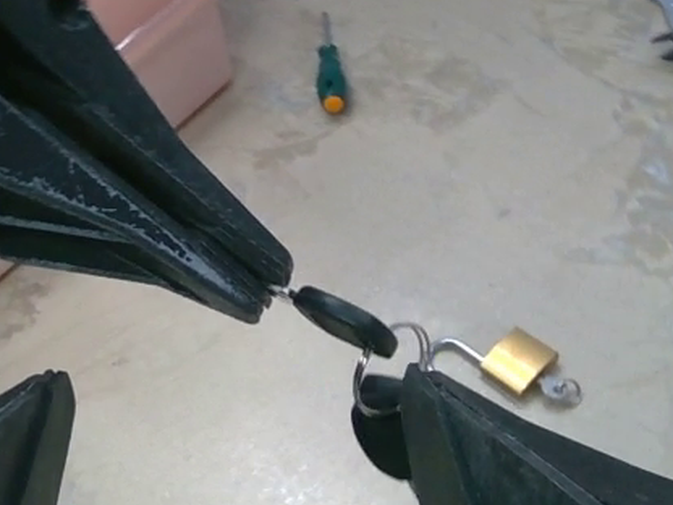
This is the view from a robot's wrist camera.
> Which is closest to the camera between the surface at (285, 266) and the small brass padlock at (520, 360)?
surface at (285, 266)
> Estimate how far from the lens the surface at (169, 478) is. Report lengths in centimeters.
45.9
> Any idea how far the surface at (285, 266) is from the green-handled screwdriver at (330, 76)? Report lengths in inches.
19.1
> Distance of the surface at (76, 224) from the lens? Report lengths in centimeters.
15.7
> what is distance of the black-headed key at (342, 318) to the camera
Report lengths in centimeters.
15.5
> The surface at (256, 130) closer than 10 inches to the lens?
No.
